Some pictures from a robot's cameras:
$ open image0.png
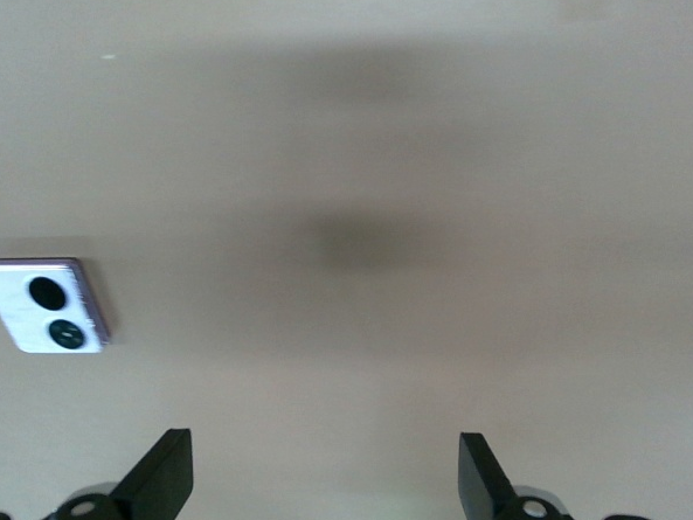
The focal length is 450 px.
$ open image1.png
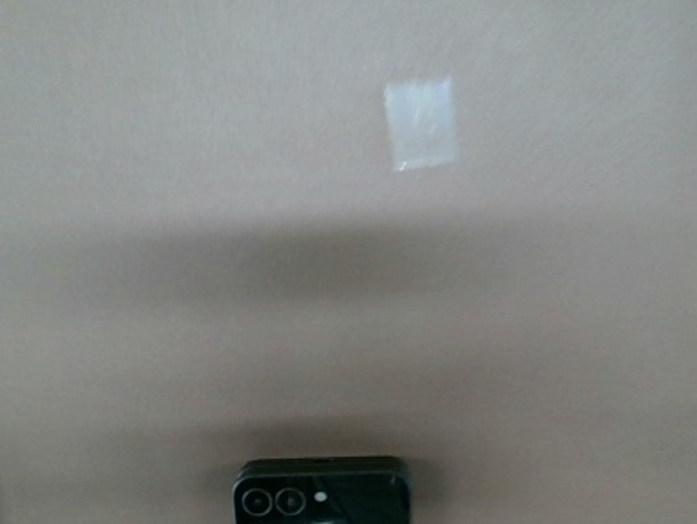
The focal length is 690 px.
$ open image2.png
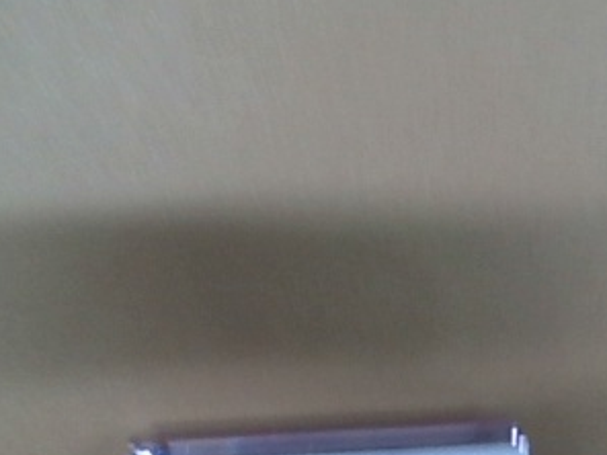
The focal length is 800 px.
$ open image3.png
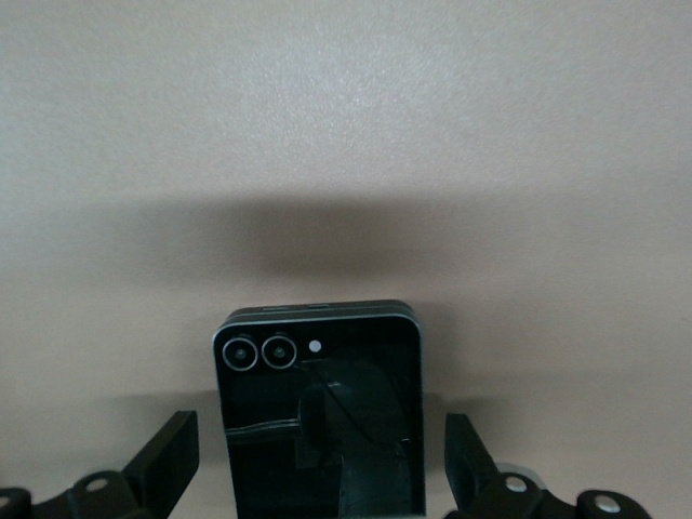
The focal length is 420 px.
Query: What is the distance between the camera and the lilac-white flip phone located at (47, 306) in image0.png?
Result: 36.6 cm
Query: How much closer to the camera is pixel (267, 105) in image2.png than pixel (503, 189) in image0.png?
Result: 15.3 cm
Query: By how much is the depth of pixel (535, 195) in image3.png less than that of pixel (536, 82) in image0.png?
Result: 12.5 cm
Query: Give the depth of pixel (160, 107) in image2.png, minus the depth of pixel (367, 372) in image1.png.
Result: -12.5 cm
